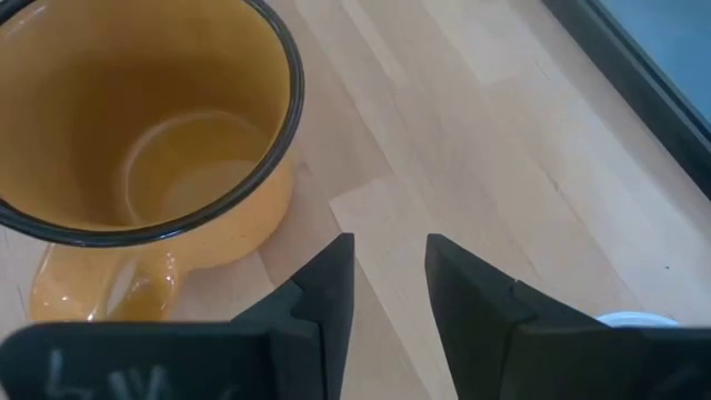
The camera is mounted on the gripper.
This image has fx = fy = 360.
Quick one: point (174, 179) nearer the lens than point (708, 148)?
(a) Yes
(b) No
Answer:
a
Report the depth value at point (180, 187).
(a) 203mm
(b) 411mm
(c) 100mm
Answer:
a
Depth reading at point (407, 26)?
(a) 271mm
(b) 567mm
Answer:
a
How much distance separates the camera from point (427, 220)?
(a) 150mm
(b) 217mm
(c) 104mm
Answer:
b
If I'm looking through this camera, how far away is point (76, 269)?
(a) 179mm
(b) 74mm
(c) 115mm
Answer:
c
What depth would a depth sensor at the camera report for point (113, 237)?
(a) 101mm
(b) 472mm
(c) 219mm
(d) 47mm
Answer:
a
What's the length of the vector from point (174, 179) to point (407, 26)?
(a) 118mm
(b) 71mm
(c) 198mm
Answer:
c
